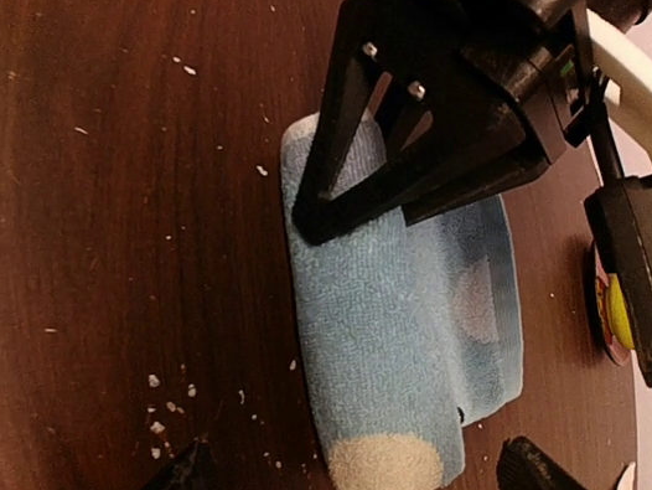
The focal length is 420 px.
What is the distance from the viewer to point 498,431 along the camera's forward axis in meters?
0.224

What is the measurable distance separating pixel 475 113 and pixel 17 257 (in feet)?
0.429

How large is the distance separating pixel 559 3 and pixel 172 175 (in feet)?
0.416

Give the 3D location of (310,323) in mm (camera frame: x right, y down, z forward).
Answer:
(-5, 26, 137)

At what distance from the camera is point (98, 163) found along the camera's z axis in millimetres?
123

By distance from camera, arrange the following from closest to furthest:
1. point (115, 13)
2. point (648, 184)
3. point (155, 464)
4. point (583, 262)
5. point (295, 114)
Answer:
1. point (648, 184)
2. point (155, 464)
3. point (115, 13)
4. point (295, 114)
5. point (583, 262)

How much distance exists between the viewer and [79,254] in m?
0.114

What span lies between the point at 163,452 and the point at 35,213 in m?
0.083

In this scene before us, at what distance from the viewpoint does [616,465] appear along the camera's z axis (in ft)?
1.203

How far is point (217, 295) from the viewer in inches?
5.55

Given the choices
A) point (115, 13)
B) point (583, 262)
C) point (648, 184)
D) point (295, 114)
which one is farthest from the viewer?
point (583, 262)

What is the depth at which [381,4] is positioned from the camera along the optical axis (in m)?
0.104

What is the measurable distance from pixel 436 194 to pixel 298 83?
91 millimetres

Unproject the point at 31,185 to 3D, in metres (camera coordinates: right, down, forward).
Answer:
(-0.092, -0.018, 0.108)

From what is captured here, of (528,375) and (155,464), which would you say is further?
(528,375)

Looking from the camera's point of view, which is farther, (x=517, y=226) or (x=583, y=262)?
(x=583, y=262)

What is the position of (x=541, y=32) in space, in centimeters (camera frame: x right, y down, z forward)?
(4.4, -4.4, 7.2)

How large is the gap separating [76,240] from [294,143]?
0.081 meters

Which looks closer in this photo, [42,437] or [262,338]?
[42,437]

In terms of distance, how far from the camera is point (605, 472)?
1.117 ft

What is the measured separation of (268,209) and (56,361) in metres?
0.095

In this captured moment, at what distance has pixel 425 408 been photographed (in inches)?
4.75

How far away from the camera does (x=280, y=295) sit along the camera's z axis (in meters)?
0.157
